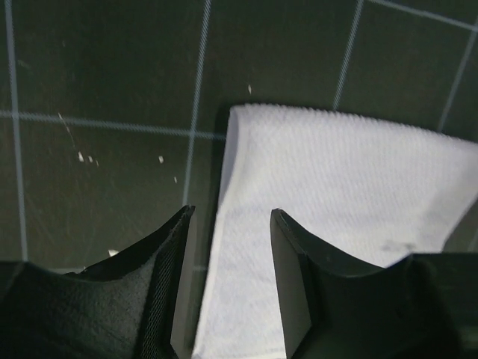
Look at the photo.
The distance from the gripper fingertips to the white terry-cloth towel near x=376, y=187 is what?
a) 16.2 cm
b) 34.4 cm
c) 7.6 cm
a) 16.2 cm
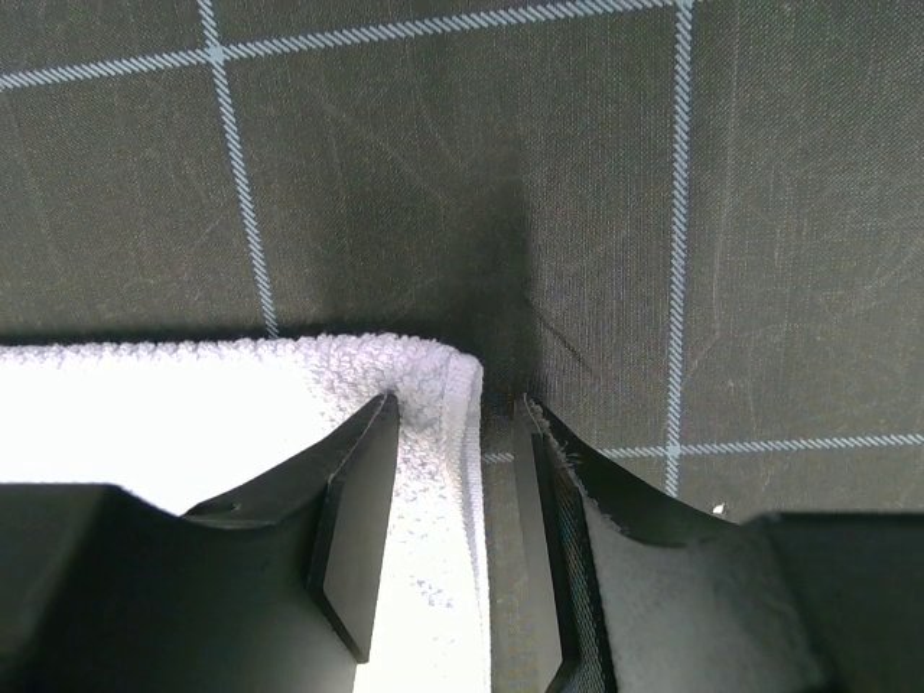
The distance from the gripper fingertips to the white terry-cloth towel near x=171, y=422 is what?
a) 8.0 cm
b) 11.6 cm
a) 8.0 cm
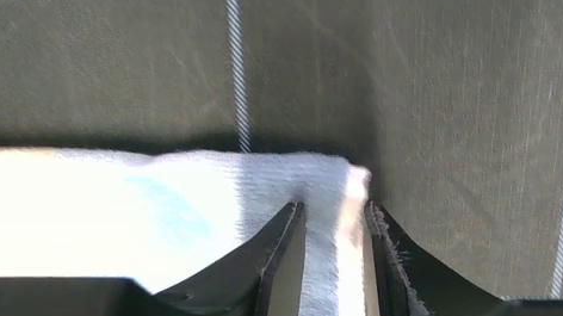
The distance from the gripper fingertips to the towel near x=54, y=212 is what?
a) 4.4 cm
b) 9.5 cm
b) 9.5 cm
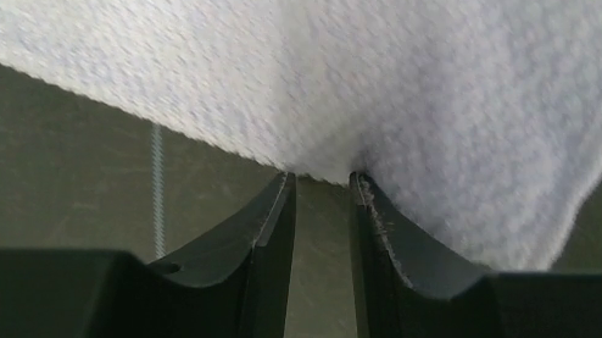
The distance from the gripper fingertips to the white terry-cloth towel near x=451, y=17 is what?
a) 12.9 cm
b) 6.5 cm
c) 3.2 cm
b) 6.5 cm
